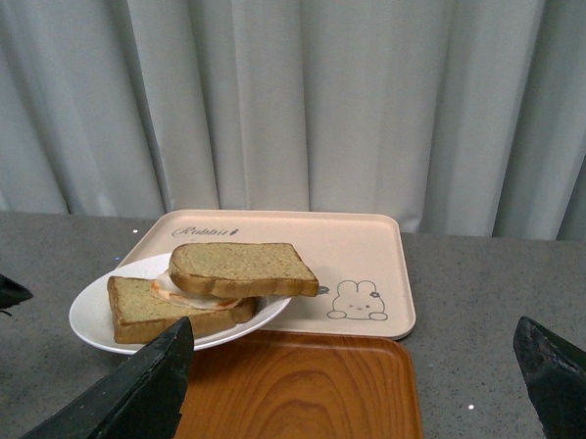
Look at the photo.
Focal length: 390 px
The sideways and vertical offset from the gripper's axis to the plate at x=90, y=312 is 237 mm left and 193 mm down.
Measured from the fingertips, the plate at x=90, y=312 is 381 mm away.
